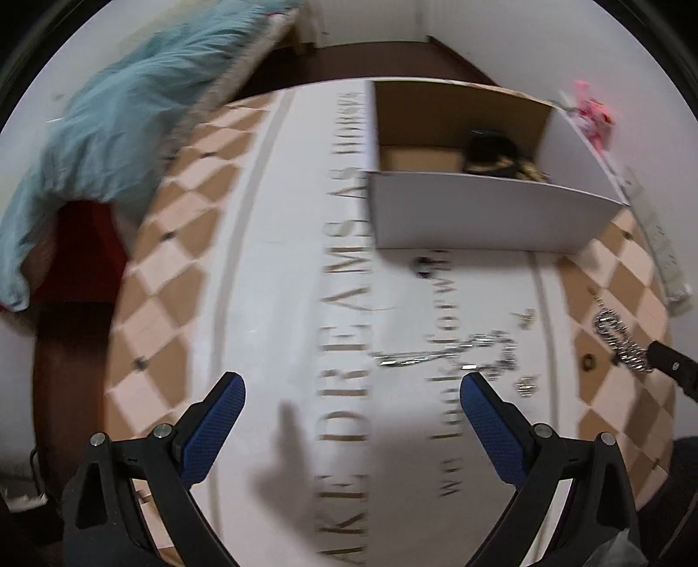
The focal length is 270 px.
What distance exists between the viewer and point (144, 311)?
182 millimetres

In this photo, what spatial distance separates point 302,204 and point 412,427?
0.577 ft

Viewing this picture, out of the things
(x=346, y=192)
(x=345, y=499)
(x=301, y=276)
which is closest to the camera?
(x=345, y=499)

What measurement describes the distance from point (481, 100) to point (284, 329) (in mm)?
236

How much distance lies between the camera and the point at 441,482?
120mm

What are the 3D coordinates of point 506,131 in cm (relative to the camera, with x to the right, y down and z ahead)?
(14.3, -15.1, 17.9)

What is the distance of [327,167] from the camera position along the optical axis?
0.214 metres

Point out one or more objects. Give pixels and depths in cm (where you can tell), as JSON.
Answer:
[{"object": "thin silver chain", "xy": [440, 355]}, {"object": "dark ring", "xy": [588, 361]}, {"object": "blue blanket", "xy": [122, 122]}, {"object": "open white cardboard box", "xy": [480, 214], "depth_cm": 13.5}]

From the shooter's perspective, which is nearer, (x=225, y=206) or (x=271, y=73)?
(x=225, y=206)

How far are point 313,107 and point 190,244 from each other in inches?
8.48

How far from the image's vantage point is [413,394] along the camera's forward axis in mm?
142

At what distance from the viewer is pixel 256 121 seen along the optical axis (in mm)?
265

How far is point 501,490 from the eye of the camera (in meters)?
0.111

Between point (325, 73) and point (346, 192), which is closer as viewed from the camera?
point (346, 192)

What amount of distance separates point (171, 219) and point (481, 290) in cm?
28.2

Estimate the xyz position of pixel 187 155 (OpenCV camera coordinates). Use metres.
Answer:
(-0.207, -0.180, 0.260)

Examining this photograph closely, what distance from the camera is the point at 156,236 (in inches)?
8.33

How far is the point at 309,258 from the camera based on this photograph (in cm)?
18.1
